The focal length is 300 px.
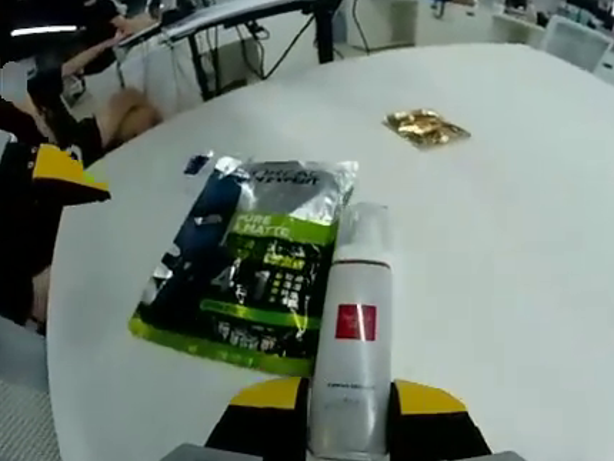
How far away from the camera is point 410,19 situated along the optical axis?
2.481m

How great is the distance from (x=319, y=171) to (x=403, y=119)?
4.58 inches

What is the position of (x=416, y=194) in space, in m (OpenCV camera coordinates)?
(0.074, -0.025, 0.196)

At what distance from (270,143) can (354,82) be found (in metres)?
0.179

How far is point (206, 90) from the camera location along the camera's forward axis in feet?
4.697

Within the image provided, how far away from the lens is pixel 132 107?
1.232 meters

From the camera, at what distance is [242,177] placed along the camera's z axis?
23.0 cm

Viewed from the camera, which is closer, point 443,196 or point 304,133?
point 443,196

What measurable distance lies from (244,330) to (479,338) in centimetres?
11.6

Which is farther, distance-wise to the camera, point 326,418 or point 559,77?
point 559,77

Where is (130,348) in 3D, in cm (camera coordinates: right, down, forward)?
(-10.6, 6.7, 14.6)

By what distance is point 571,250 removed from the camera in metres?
0.141

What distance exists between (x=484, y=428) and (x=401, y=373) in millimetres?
47

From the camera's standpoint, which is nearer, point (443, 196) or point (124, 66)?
point (443, 196)

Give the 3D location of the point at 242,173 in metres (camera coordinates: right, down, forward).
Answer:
(-0.052, -0.045, 0.234)

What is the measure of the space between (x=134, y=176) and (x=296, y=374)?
26.7 centimetres

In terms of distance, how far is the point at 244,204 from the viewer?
0.682ft

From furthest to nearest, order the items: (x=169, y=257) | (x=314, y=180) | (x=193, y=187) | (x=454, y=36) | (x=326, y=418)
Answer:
1. (x=454, y=36)
2. (x=193, y=187)
3. (x=314, y=180)
4. (x=169, y=257)
5. (x=326, y=418)

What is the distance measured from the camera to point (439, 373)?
0.114 metres

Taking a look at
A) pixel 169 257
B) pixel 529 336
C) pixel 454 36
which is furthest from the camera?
pixel 454 36

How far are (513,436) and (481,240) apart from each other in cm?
11.5

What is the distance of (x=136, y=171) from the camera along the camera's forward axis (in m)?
0.288

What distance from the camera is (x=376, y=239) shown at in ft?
0.454
